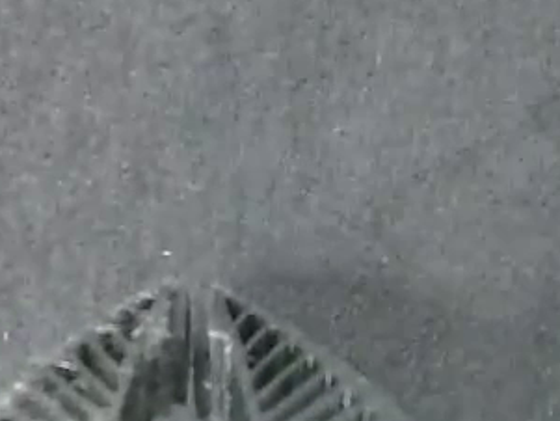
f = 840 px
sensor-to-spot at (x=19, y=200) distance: 5.4 inches
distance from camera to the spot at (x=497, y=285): 5.4 inches
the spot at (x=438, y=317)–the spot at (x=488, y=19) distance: 1.9 inches
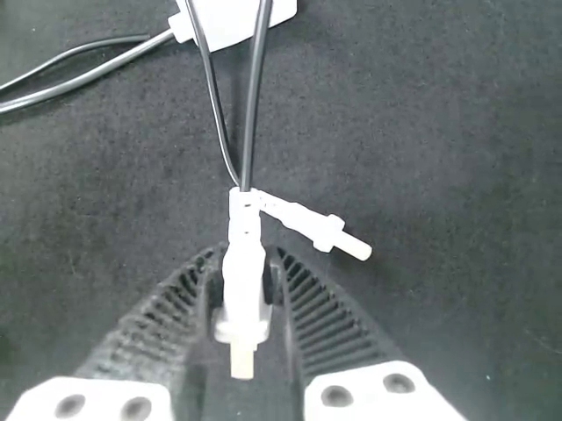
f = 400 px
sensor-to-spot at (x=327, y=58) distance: 7.1 inches
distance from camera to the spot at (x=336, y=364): 3.3 inches
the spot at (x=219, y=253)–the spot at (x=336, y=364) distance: 2.1 inches
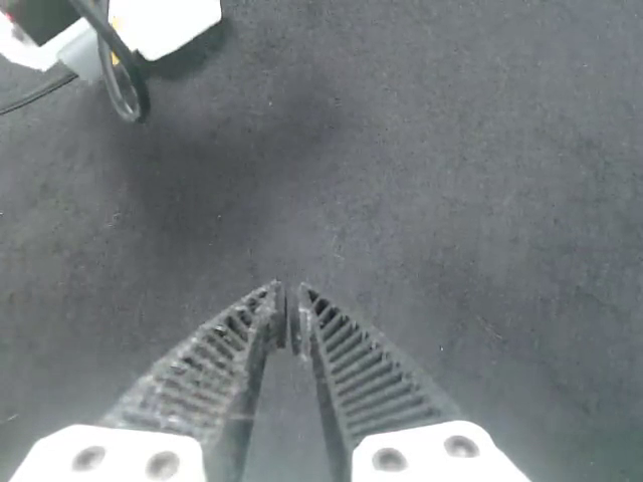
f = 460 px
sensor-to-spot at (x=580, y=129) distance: 9.7 inches
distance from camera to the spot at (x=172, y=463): 2.9 inches
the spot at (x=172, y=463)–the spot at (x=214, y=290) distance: 5.9 inches
